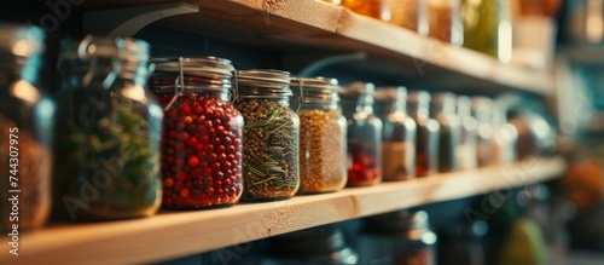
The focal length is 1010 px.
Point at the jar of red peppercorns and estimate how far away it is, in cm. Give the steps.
Position in the image: (198, 133)
Edges: (191, 58), (205, 207)
Size in pixels = √((205 - 191)² + (207 - 58)²) = 150 px
True size ≈ 13.0 cm
Distance from the camera = focal length · true size / size in pixels = 1010 · 13.0 / 150 = 87.5 cm
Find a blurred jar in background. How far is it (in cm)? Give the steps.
Position in the image: (396, 134)
Edges: (391, 87), (401, 179)
Size in pixels = √((401 - 391)² + (179 - 87)²) = 93 px
True size ≈ 11.6 cm
Distance from the camera = focal length · true size / size in pixels = 1010 · 11.6 / 93 = 126.0 cm
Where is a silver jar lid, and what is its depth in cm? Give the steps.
Position in the image: (262, 84)
Edges: (233, 81), (289, 84)
Size in pixels = √((289 - 233)² + (84 - 81)²) = 56 px
True size ≈ 5.4 cm
Distance from the camera = focal length · true size / size in pixels = 1010 · 5.4 / 56 = 97.4 cm
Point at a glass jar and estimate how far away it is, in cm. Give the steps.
Position in the image: (105, 131)
Edges: (103, 39), (110, 218)
Size in pixels = √((110 - 103)² + (218 - 39)²) = 179 px
True size ≈ 14.0 cm
Distance from the camera = focal length · true size / size in pixels = 1010 · 14.0 / 179 = 79.0 cm
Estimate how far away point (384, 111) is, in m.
1.282
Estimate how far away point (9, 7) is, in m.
0.884
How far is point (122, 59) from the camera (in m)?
0.796
